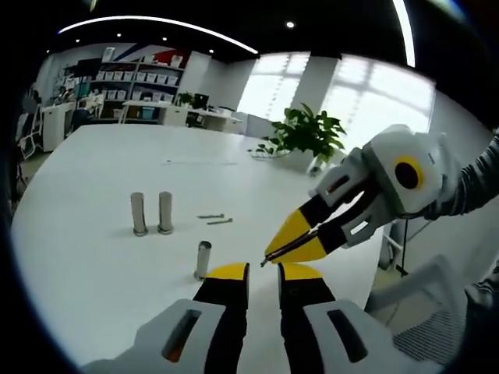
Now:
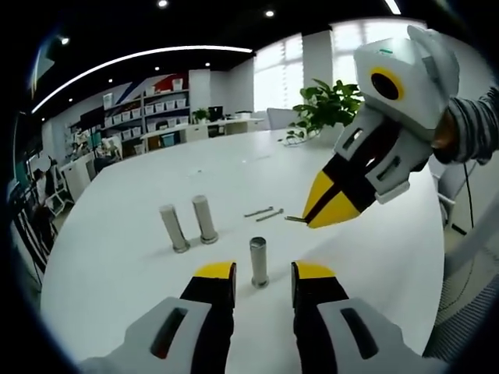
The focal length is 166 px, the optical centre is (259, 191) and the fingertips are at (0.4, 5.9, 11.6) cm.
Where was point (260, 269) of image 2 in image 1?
[202, 266]
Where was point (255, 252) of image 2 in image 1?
[201, 253]
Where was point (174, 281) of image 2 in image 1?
[130, 264]
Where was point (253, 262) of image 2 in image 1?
[198, 259]
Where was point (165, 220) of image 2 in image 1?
[133, 205]
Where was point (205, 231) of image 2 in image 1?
[164, 223]
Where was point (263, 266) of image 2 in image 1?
[206, 264]
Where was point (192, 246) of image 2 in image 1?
[149, 233]
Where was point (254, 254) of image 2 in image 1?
[201, 254]
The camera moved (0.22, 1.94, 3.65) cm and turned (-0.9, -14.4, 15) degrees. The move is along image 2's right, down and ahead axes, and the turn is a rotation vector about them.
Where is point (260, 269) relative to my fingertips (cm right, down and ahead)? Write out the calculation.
In image 1: (202, 266)
Lens distortion: too large to triangulate
Estimated depth: about 13.9 cm
Right of the camera: about 0.0 cm
Down from the camera: about 7.1 cm
Offset = (right, down, depth) - fingertips = (0.0, 7.1, 13.9) - (0.4, 5.9, 11.6) = (-0.4, 1.2, 2.3) cm
Between the fingers? no
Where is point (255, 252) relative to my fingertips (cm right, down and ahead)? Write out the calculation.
In image 1: (201, 253)
Lens distortion: small
Corrected for the turn = (201, 253) rotated by (0.9, 14.4, -15) degrees = (261, 255)
Parallax in x = 261 - 255 = 6 px, too small to triangulate
Estimated depth: about 12.8 cm
Right of the camera: about -0.4 cm
Down from the camera: about 5.0 cm
Offset = (right, down, depth) - fingertips = (-0.4, 5.0, 12.8) - (0.4, 5.9, 11.6) = (-0.8, -0.9, 1.2) cm
Between the fingers? maybe
